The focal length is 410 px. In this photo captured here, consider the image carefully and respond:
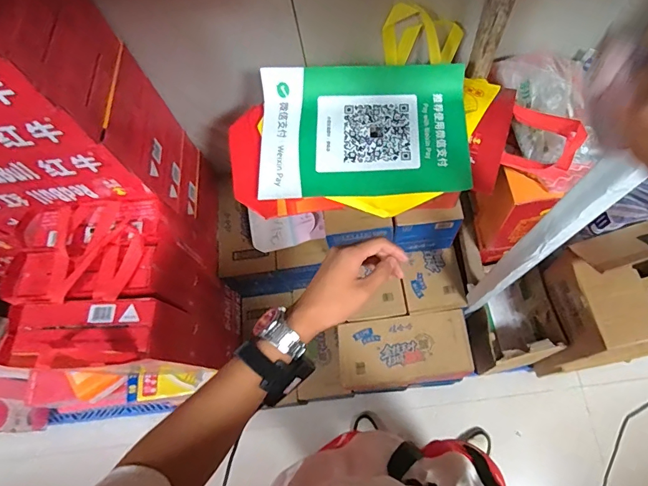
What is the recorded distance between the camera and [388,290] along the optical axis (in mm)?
1169

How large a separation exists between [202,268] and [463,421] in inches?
45.23

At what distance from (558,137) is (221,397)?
793 millimetres

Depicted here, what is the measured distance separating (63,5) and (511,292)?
1.284 meters

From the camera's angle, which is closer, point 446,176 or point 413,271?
point 446,176

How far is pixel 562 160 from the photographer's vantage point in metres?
0.797

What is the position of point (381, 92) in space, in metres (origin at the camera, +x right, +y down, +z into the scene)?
(0.126, -0.320, 0.871)

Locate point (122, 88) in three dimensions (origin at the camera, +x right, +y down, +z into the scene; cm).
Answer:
(-38.8, -30.3, 86.5)

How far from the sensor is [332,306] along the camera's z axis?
46.7 cm

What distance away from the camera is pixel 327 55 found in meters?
0.974

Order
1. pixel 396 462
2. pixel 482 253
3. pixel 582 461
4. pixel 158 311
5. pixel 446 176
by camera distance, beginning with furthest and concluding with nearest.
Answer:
pixel 582 461
pixel 482 253
pixel 158 311
pixel 446 176
pixel 396 462

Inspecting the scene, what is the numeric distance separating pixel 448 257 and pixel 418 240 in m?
0.121

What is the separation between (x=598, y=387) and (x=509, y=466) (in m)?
0.448

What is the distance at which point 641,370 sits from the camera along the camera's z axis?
4.495 feet

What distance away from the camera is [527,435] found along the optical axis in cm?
147.7

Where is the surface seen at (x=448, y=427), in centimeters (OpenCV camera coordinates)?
(49.2, 72.2, 156.0)

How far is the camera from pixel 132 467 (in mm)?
397

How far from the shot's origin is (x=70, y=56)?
715mm

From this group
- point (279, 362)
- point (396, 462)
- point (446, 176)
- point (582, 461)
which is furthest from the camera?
point (582, 461)

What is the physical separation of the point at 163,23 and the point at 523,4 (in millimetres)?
853

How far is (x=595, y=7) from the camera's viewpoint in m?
0.898

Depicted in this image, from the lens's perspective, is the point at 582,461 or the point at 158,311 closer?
the point at 158,311

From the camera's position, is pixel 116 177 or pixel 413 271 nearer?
pixel 116 177
